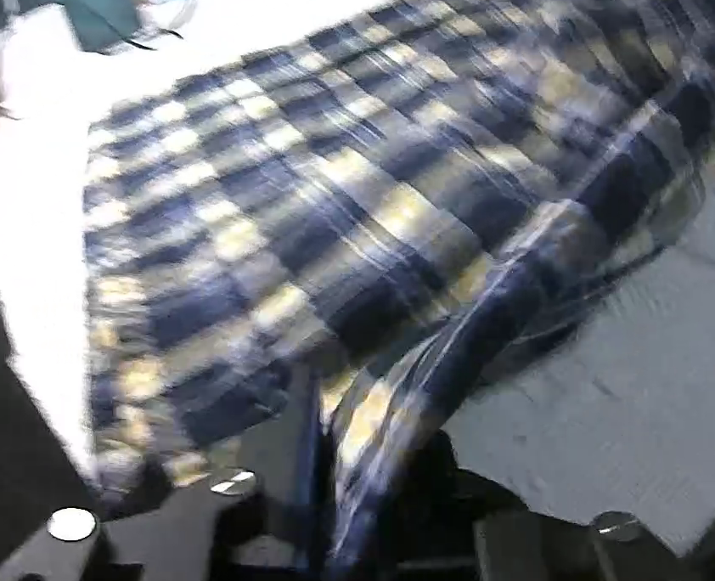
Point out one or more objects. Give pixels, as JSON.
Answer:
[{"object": "pants", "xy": [393, 165]}]

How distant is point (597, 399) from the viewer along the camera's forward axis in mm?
144

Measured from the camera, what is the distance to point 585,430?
13.9 centimetres

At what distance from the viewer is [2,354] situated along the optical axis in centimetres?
18.1

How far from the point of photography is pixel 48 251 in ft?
0.76

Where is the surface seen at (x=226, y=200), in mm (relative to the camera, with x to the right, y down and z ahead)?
(-57, -39, 220)

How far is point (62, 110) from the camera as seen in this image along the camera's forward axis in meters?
0.36

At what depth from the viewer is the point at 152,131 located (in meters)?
0.28

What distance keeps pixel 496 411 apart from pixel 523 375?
0.048 ft

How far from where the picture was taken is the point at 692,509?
0.12 m

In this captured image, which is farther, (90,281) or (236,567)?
(90,281)

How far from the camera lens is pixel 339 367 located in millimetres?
144

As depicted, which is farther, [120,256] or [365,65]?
[365,65]

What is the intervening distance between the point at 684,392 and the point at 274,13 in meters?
0.44

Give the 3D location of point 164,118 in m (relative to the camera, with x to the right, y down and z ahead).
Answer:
(-0.119, -0.105, 0.293)

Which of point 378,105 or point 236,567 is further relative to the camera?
point 378,105

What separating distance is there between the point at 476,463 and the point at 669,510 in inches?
2.32

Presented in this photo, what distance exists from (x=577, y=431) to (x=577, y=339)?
33 millimetres
